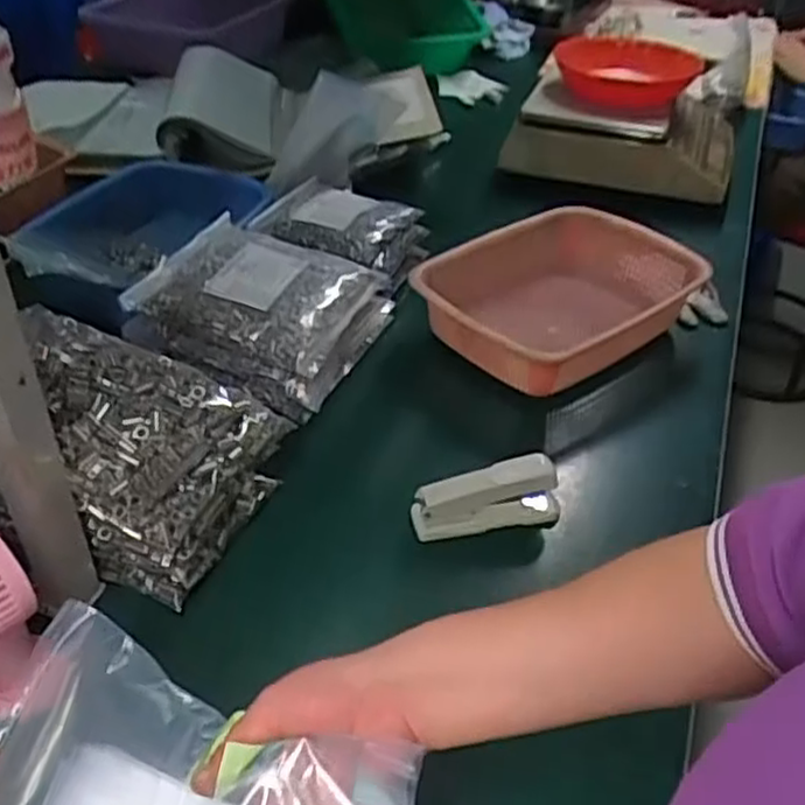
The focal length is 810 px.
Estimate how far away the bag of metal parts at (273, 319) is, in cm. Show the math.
Opposite edges: (163, 262), (360, 359)
Real span ≈ 23.4 cm
Span in pixels = √((360 - 163)² + (359 - 262)²) = 220 px
Distance = focal length · real span / span in pixels = 810 · 23.4 / 220 = 86.2 cm
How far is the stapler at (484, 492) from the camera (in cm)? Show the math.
Opposite edges: (410, 507), (555, 487)
Real span ≈ 12.3 cm
Span in pixels = √((555 - 410)² + (507 - 487)²) = 146 px
Distance = focal length · real span / span in pixels = 810 · 12.3 / 146 = 68.2 cm
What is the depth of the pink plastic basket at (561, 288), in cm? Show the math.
Opposite edges: (449, 348), (670, 238)
Real span ≈ 28.0 cm
Span in pixels = √((670 - 449)² + (348 - 238)²) = 247 px
Distance = focal length · real span / span in pixels = 810 · 28.0 / 247 = 91.8 cm
